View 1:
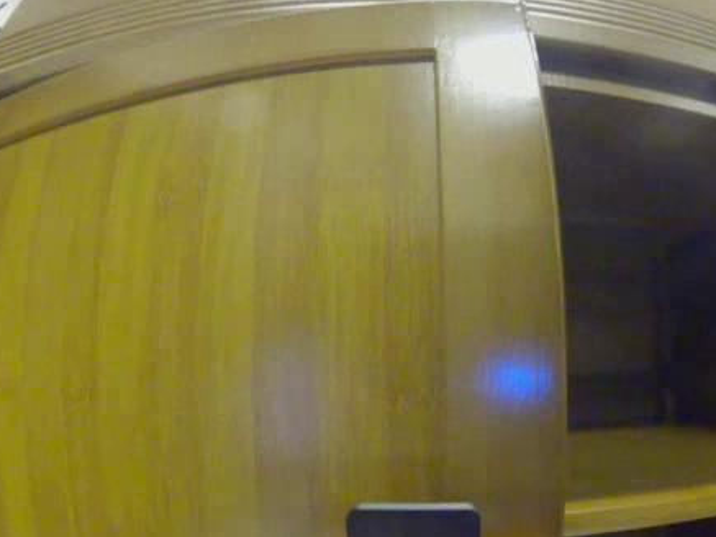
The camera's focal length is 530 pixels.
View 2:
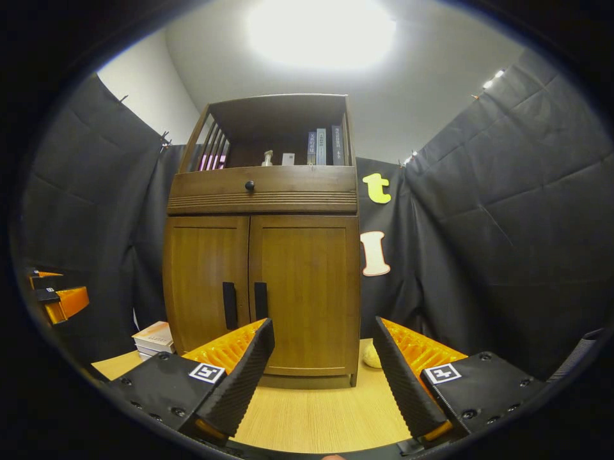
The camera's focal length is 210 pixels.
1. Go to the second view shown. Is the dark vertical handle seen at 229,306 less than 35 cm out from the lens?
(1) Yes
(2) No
(2) No
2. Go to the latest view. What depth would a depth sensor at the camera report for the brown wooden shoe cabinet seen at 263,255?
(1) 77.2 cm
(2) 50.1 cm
(2) 50.1 cm
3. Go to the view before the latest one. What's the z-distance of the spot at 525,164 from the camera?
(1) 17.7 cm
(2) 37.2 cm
(1) 17.7 cm
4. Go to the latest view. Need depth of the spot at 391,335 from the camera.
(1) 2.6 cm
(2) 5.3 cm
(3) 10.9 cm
(3) 10.9 cm
